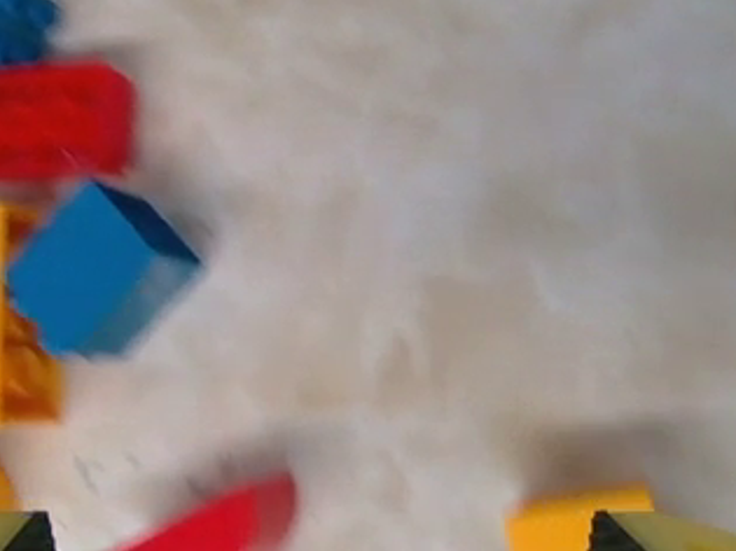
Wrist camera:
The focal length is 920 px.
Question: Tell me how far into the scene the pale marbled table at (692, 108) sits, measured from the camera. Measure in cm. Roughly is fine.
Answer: 24

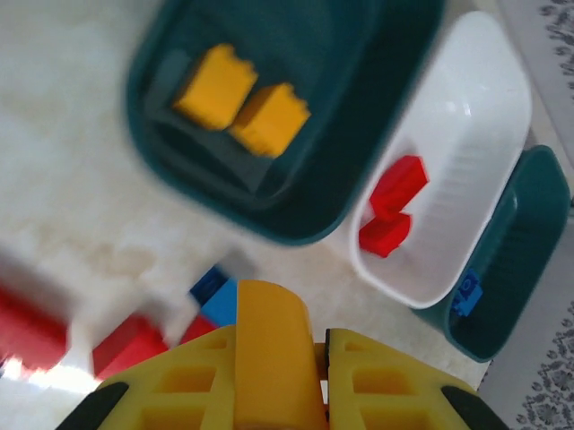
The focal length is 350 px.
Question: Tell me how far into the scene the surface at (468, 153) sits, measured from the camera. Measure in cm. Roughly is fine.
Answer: 39

